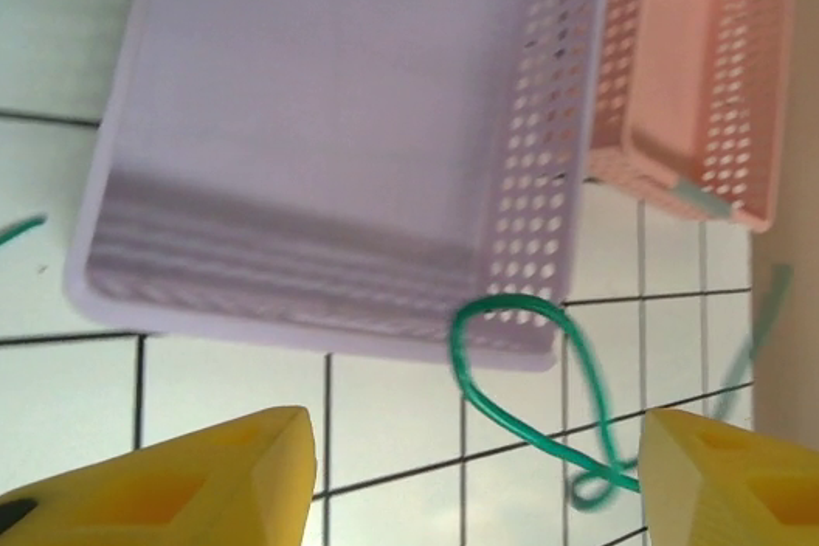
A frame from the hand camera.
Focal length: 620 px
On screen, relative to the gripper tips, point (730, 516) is lower.
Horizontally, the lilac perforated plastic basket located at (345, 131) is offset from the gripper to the left.
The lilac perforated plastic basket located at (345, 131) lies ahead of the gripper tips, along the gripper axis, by 28.3 cm.
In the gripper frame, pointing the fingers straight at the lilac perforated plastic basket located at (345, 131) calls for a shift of 7.7 cm to the left and 4.8 cm down.
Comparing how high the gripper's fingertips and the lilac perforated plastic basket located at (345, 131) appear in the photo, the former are lower.
